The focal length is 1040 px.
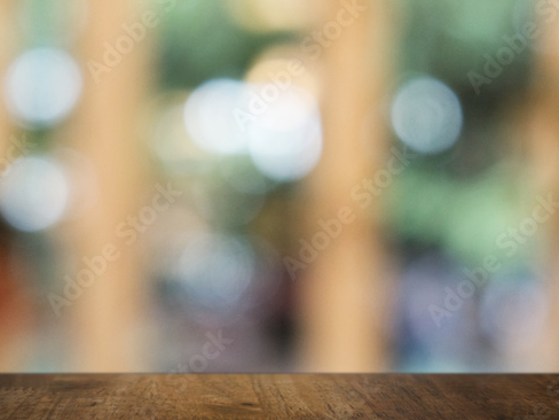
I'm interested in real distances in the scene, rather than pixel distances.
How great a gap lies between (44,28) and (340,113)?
1275 mm

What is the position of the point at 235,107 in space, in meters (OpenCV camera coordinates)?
(-0.19, -0.43, 4.37)

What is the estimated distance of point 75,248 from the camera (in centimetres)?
425

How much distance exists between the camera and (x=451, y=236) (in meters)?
4.46

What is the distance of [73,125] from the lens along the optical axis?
427 centimetres

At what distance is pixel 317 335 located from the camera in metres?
4.31

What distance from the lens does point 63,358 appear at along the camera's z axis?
423 cm

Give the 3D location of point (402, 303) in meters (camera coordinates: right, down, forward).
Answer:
(0.52, 0.39, 4.42)

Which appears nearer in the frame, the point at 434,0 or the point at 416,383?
the point at 416,383

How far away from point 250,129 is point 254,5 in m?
0.51

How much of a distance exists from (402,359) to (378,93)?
3.67ft

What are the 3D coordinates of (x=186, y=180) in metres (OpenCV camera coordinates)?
(-0.40, -0.12, 4.39)

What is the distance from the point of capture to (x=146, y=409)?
1.02m

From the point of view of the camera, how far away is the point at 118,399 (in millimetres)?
1058

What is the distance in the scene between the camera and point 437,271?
4440 millimetres

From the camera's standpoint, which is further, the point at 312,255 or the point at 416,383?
the point at 312,255

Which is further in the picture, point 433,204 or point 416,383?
point 433,204

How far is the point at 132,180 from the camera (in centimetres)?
427

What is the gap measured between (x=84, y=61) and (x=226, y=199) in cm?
82

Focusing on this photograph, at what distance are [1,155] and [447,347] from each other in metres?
2.05

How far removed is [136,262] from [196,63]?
34.3 inches
